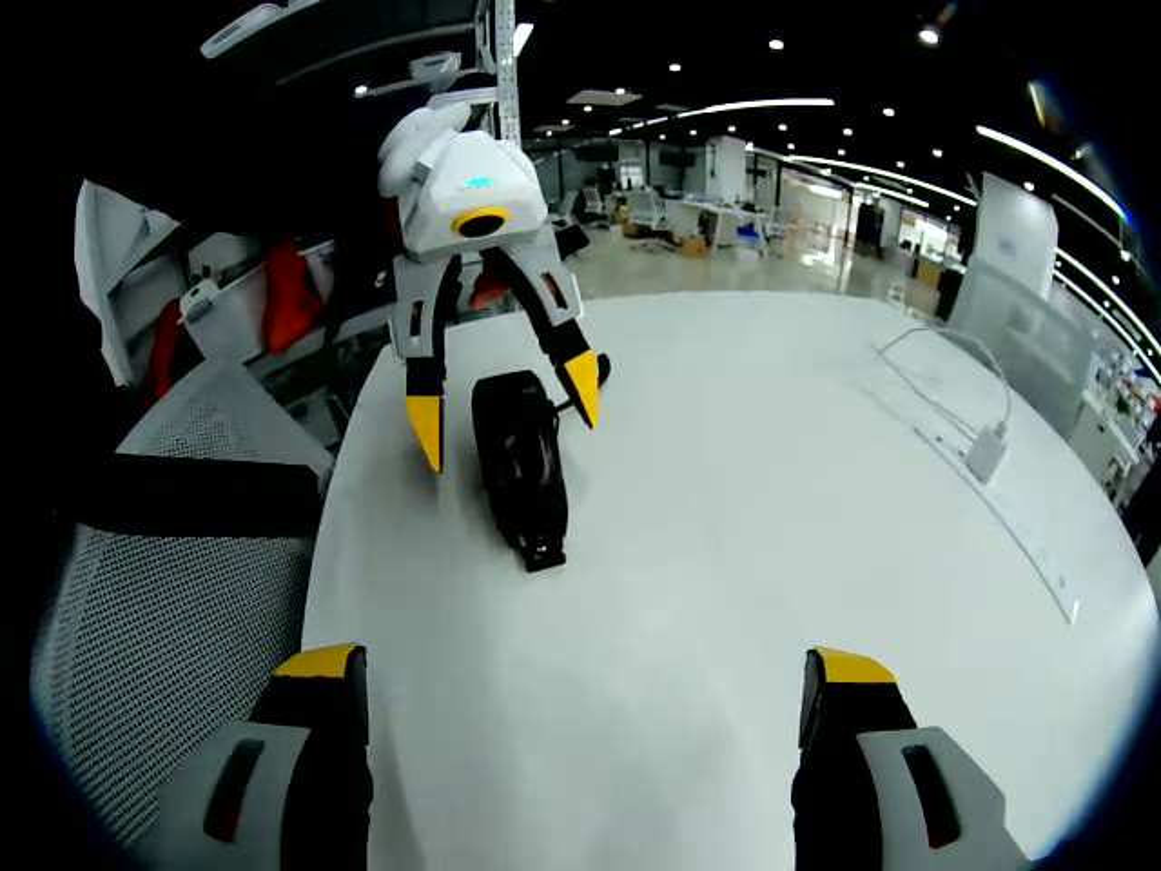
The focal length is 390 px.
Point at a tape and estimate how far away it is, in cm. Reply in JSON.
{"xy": [521, 465], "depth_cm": 20.7}
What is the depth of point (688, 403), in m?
0.329
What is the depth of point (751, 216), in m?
3.423
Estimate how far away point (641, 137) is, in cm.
411.5
